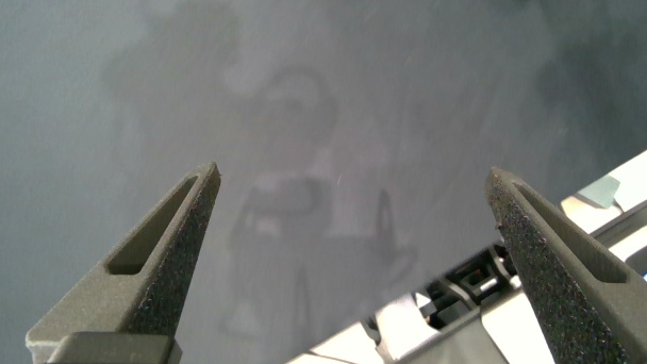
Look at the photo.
Question: Please report the distance between the lens and the spot at pixel <381, 280>.
Answer: 0.293m

Question: What's the camera depth reading for the spot at pixel <431, 265>?
Answer: 0.297m

Question: Need depth of the spot at pixel <237, 79> from the camera.
Answer: 0.275m

Question: What distance separates the spot at pixel <242, 234> from the spot at pixel <483, 338>?
Answer: 0.260m

Question: Depth reading at the spot at pixel <1, 133>?
Answer: 0.256m

